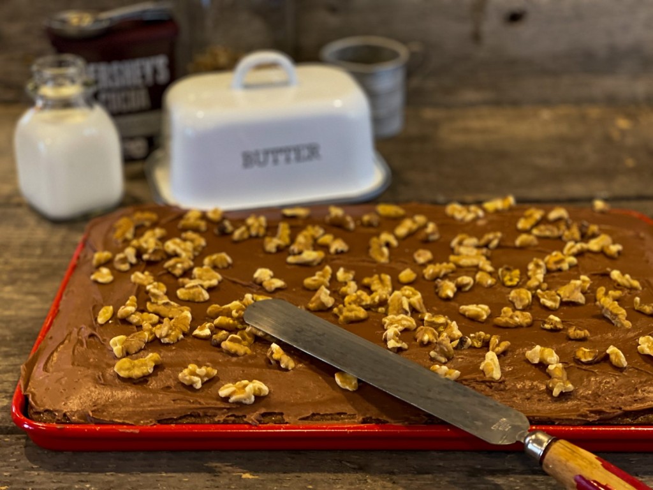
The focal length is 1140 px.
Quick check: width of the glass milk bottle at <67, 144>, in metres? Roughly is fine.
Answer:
The width of the glass milk bottle at <67, 144> is 0.08 metres.
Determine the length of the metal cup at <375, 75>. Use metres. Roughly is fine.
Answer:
Measured along its longest side, the metal cup at <375, 75> is about 0.09 metres.
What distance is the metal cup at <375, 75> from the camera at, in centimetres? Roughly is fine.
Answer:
The camera sees the metal cup at <375, 75> at a depth of 99 centimetres.
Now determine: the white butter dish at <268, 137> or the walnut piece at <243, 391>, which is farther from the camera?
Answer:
Comparing how far the white butter dish at <268, 137> and the walnut piece at <243, 391> are from the camera, the farther is the white butter dish.
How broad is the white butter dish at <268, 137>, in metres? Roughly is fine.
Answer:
The real-world width of the white butter dish at <268, 137> is close to 0.16 metres.
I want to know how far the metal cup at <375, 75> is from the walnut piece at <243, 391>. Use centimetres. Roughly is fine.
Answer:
A string stretched from the metal cup at <375, 75> to the walnut piece at <243, 391> would measure 40 centimetres.
